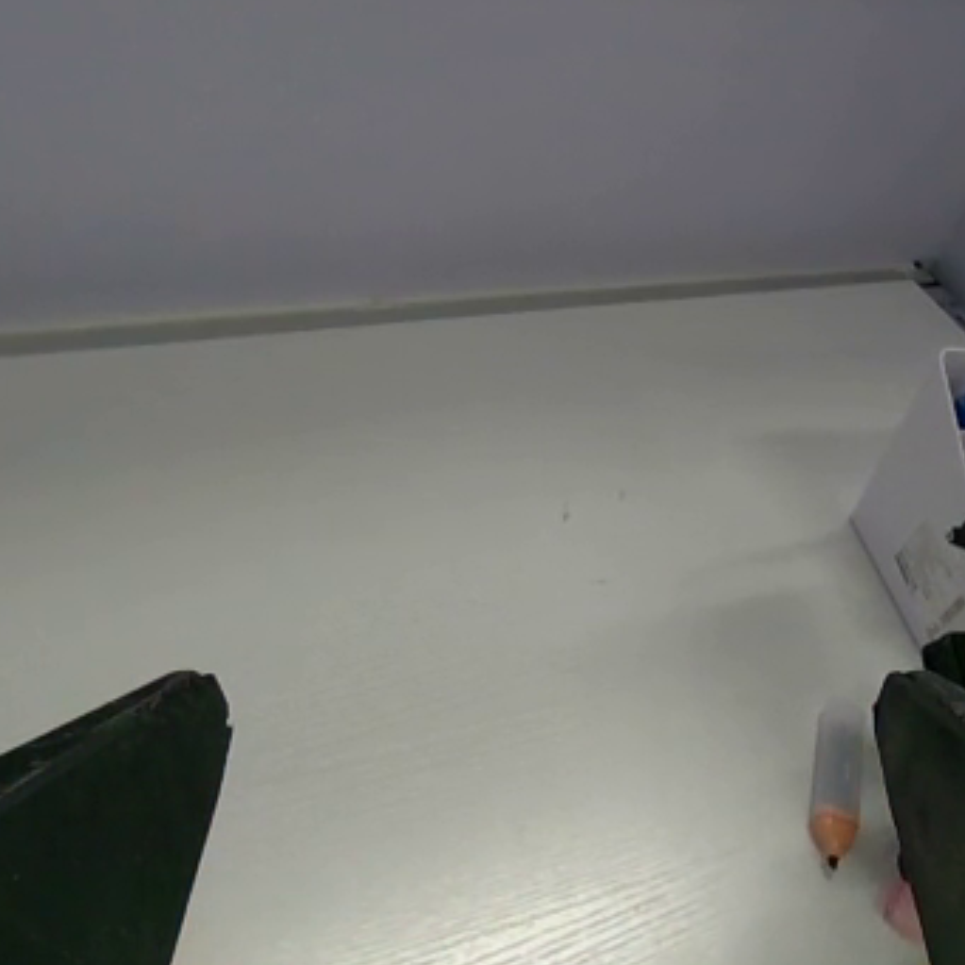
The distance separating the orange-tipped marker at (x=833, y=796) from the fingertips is 0.443 metres.
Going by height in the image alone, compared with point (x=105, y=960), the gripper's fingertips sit higher.
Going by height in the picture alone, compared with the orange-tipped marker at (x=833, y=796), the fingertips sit higher.
